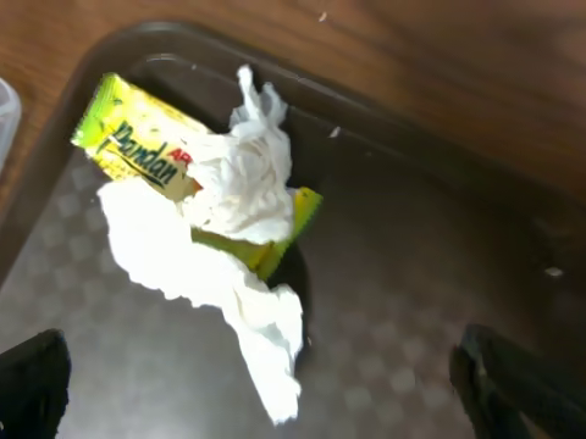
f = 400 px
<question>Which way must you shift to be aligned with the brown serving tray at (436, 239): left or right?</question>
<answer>right</answer>
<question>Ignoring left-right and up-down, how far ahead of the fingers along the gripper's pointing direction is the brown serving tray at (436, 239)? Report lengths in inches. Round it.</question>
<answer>5</answer>
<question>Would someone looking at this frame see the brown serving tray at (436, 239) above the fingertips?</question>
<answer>yes</answer>
